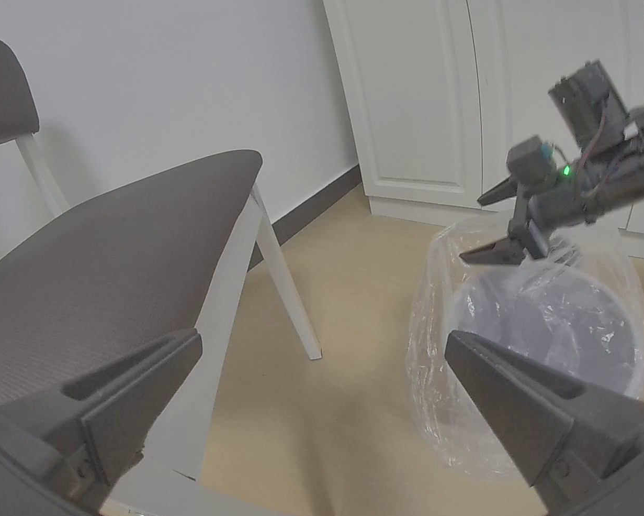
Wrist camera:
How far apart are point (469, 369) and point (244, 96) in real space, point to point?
That's roughly 83.2cm.
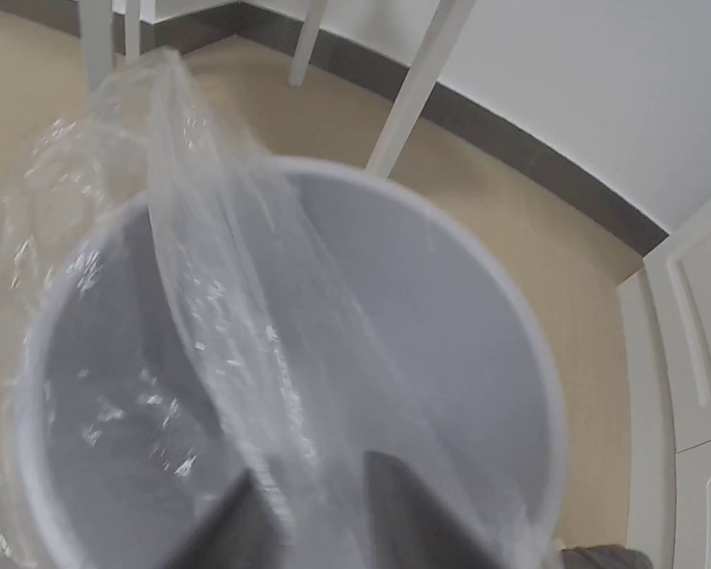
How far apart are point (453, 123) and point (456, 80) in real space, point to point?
That's roughly 10.0cm.
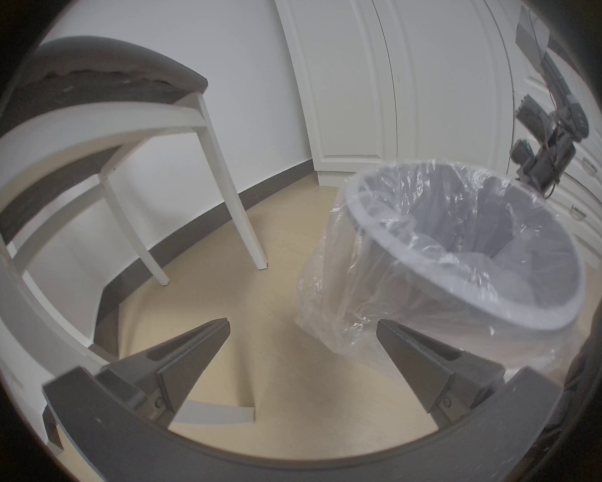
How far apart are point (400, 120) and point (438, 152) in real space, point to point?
That's roughly 16.7cm.
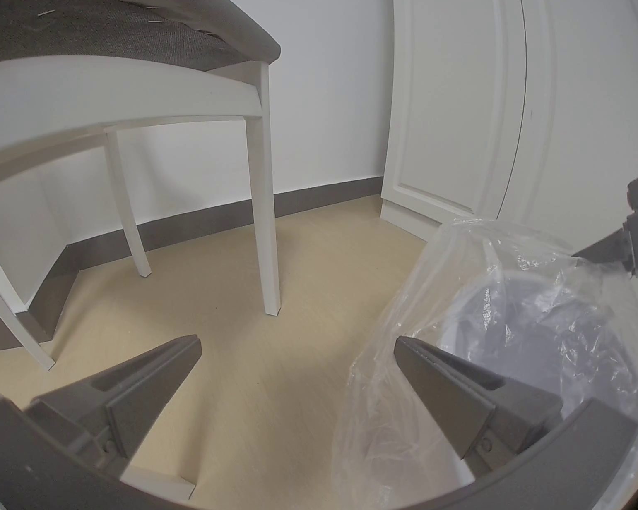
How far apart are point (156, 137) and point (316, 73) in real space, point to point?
That's roughly 54.9cm.
